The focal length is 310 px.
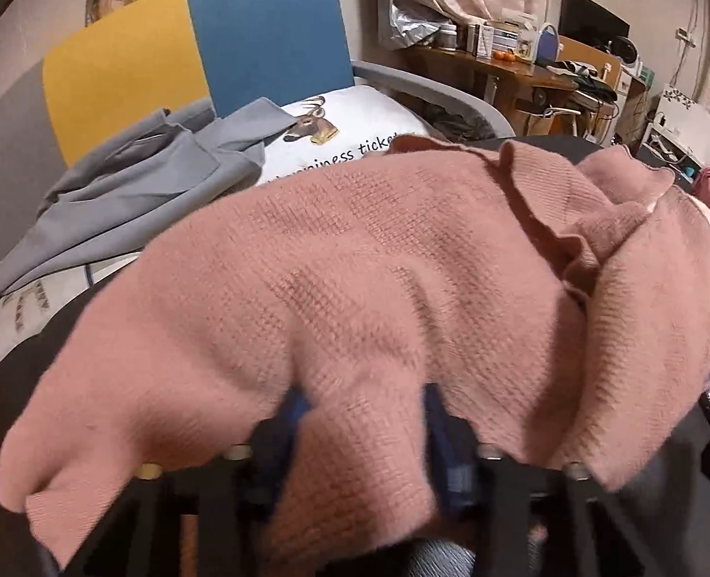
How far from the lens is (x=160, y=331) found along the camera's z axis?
4.69 inches

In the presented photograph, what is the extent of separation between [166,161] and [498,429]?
2.124 ft

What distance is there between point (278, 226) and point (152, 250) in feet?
0.236

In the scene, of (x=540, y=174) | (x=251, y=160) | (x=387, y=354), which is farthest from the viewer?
(x=251, y=160)

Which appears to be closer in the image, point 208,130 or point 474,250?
point 474,250

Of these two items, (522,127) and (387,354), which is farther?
(522,127)

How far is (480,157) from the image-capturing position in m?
0.178

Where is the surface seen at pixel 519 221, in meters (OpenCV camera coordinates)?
(0.093, -0.039, 0.156)

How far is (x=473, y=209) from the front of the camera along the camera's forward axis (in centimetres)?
15.2

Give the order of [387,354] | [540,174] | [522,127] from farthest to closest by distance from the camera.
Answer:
[522,127] > [540,174] > [387,354]

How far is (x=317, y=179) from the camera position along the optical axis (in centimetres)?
16.2

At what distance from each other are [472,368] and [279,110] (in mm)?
590

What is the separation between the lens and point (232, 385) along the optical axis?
0.338 ft

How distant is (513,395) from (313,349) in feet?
0.259

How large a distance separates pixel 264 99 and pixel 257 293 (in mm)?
567

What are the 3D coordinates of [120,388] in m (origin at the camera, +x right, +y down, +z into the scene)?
(-0.108, 0.043, 0.106)

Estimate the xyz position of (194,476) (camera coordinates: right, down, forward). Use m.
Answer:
(-0.042, 0.048, 0.062)

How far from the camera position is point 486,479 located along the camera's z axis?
0.064m

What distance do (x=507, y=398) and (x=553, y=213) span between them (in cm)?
12.4

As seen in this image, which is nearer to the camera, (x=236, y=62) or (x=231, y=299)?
(x=231, y=299)

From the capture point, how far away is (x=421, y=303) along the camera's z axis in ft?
0.401

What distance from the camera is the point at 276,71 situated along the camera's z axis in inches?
23.36

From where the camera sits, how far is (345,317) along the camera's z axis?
0.358 feet
